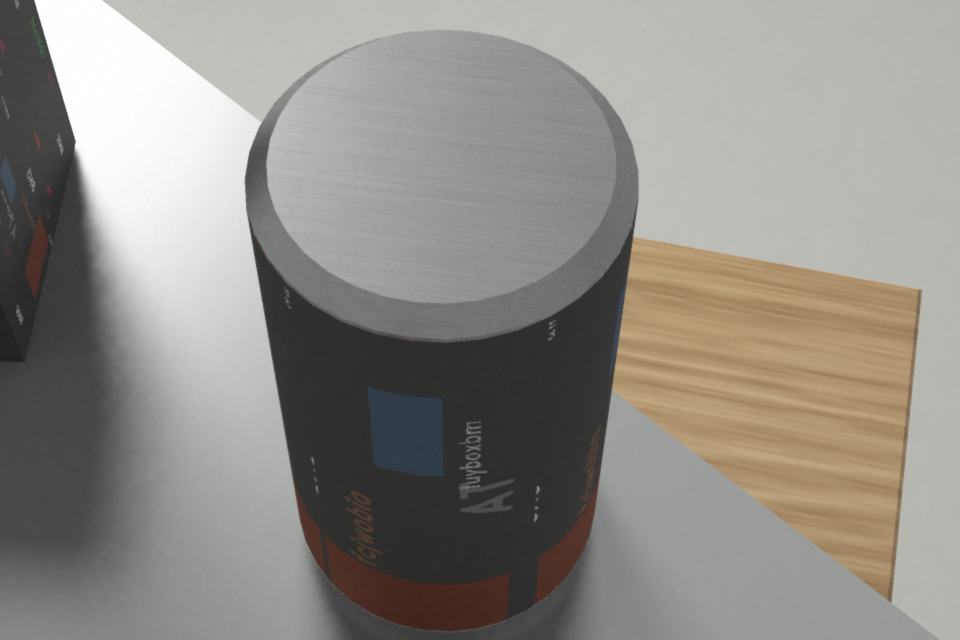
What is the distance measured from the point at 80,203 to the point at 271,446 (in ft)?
0.288

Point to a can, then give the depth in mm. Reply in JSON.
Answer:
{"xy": [443, 316], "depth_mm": 267}

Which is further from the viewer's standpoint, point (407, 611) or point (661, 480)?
point (661, 480)

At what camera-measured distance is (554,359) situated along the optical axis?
0.929 feet

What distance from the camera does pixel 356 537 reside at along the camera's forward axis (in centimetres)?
33.5

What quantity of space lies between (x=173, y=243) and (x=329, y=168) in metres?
0.152

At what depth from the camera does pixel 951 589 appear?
1632 millimetres

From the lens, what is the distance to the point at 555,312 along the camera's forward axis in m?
0.271

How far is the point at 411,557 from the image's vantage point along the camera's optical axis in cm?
33.3

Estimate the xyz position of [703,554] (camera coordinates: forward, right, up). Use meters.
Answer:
(0.377, 0.049, -0.052)

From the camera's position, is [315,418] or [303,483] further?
[303,483]

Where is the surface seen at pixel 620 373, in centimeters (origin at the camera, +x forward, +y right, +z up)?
(73.6, 6.1, -2.3)

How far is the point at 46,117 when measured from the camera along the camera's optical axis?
412 millimetres

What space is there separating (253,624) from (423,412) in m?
0.103

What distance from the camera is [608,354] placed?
30.5 cm

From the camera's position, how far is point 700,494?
1.265 feet

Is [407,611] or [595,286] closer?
[595,286]

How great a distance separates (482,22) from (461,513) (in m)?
1.767
